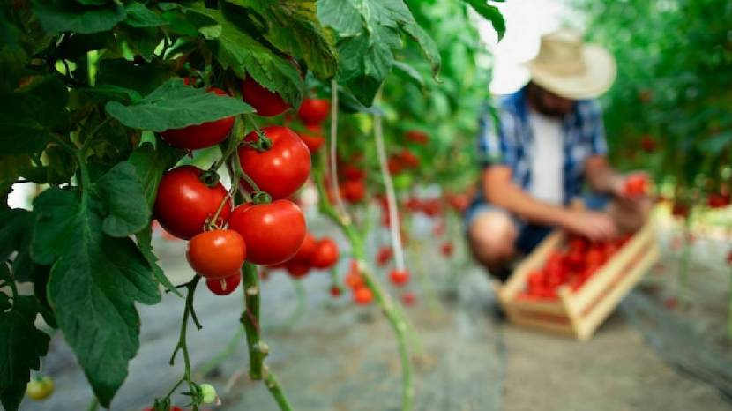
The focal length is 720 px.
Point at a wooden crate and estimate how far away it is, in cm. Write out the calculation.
Location: (586, 297)
Endpoints: (506, 315), (658, 257)
Size in pixels = √((658 - 506)² + (315 - 257)²) = 163 px
True size ≈ 46.2 cm
Distance = focal length · true size / size in pixels = 720 · 46.2 / 163 = 204.1 cm
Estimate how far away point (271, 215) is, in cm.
79.6
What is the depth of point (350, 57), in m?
0.791
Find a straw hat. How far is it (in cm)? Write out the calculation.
Location: (572, 66)
Endpoints: (536, 56), (614, 79)
Size in pixels = √((614 - 536)² + (79 - 56)²) = 81 px
True size ≈ 27.2 cm
Distance = focal length · true size / size in pixels = 720 · 27.2 / 81 = 241.8 cm
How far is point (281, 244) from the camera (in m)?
0.802
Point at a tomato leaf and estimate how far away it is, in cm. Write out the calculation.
Location: (175, 108)
Endpoints: (108, 112), (248, 105)
Size in pixels = √((248 - 108)² + (112 - 105)²) = 140 px
True size ≈ 14.3 cm
Distance = focal length · true size / size in pixels = 720 · 14.3 / 140 = 73.5 cm
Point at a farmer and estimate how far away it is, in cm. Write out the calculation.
Location: (549, 160)
Endpoints: (504, 280), (578, 36)
Size in pixels = √((578 - 504)² + (280 - 36)²) = 255 px
True size ≈ 85.7 cm
Distance = focal length · true size / size in pixels = 720 · 85.7 / 255 = 242.0 cm
